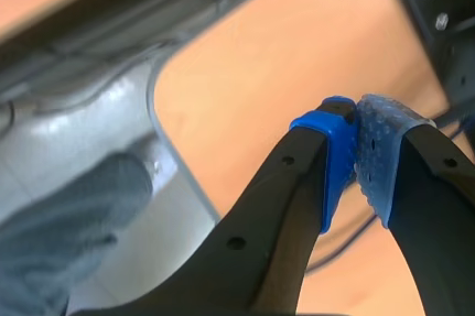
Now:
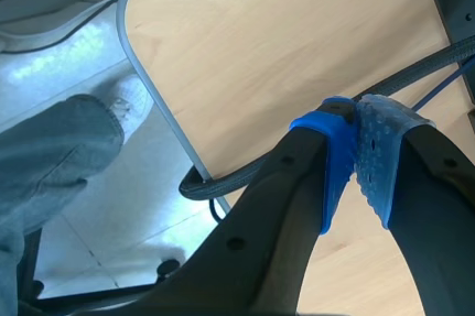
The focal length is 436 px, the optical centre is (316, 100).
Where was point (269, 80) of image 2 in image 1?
hidden
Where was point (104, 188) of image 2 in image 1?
[128, 242]
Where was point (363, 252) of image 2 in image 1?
[379, 305]
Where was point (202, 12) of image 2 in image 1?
[222, 88]
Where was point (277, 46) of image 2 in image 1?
[290, 115]
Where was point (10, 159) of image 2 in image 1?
[42, 218]
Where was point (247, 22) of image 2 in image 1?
[262, 95]
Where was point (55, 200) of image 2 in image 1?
[83, 257]
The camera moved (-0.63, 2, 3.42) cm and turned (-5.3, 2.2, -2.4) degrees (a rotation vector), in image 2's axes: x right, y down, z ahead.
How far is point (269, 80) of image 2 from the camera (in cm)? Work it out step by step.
Match in image 1: hidden, so can't triangulate
Depth by eye ≈ 36.0 cm
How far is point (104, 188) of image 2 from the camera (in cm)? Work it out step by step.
Match in image 1: (128, 242)
Lens distortion: small
Corrected for the turn = (128, 242) rotated by (5.3, -2.2, 2.4) degrees = (108, 192)
Shift in x = 108 - 104 = 4 px, too small to triangulate
Depth by eye ≈ 111.4 cm
